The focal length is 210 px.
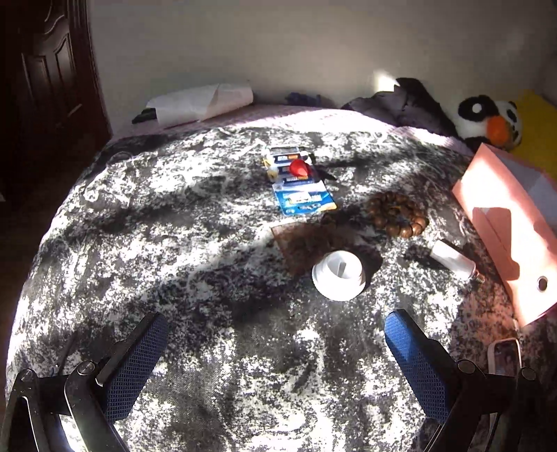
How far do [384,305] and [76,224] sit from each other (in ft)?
1.456

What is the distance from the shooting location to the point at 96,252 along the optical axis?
0.881 ft

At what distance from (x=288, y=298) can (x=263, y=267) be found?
45mm

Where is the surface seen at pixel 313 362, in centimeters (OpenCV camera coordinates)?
(3.3, 12.3, 21.6)

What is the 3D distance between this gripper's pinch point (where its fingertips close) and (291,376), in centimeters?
12.3

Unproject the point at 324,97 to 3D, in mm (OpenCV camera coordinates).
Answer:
(137, -400, 657)

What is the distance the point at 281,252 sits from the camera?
0.956 ft

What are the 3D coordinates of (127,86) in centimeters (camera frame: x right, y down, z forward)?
(-45.8, -44.8, 56.8)

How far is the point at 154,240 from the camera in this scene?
287mm

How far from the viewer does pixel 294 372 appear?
8.19 inches

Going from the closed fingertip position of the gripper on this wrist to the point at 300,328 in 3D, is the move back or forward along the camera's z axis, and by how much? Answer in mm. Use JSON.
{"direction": "forward", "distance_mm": 107}

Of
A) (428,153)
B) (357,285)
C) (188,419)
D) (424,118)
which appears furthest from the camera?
(424,118)

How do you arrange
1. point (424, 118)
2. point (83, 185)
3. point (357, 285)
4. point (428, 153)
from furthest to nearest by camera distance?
1. point (424, 118)
2. point (428, 153)
3. point (83, 185)
4. point (357, 285)

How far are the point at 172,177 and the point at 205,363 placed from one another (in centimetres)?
28.6

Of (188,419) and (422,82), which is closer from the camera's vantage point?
(188,419)

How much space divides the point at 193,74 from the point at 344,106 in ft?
1.462

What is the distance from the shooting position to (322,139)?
47.0cm

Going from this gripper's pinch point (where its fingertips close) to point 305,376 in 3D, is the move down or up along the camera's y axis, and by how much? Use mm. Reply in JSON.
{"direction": "down", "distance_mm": 98}

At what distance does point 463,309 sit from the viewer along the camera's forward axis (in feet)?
0.829

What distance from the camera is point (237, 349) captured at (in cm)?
21.6

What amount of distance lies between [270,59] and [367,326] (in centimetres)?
66.5

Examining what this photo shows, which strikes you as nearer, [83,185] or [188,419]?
[188,419]

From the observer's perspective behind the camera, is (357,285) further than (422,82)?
No

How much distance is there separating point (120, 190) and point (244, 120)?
301mm

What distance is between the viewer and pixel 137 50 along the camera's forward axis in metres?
0.488

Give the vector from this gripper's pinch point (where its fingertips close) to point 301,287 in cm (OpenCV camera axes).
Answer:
(2.5, 2.4, 13.6)

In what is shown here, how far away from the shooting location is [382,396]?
19.3cm
